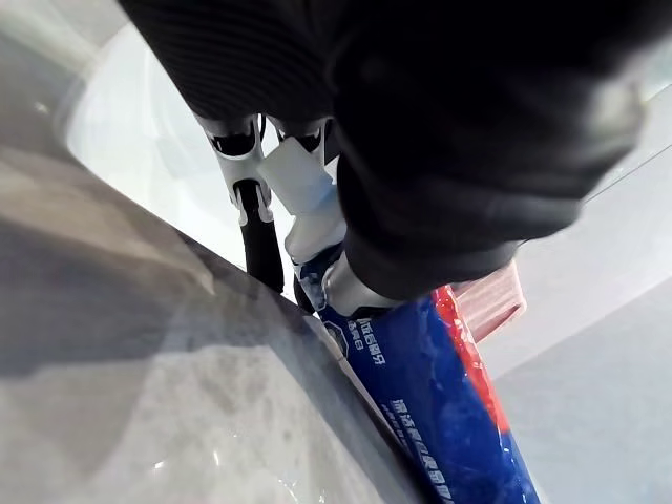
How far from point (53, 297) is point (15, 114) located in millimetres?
153

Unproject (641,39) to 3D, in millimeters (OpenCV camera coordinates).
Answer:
(35, -27, 37)

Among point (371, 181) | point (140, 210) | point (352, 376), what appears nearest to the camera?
point (371, 181)

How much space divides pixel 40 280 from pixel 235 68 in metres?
0.059

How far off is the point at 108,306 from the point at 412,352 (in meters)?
0.081

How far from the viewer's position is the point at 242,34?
5.9 cm

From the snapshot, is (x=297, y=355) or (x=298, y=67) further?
(x=297, y=355)

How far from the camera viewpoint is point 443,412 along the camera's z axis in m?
0.099

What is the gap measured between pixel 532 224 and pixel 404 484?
8.4 centimetres

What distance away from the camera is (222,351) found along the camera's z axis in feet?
0.231

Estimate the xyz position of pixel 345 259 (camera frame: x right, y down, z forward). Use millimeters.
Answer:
(0, -1, 91)

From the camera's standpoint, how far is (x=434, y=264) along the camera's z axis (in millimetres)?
72

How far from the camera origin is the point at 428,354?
98mm

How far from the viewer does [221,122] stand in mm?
95

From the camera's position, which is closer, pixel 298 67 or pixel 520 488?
pixel 298 67

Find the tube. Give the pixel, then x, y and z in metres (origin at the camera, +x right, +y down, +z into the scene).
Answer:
(441, 410), at (0.030, 0.045, 0.099)

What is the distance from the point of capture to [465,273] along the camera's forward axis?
7.2 cm

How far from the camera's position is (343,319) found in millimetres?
106
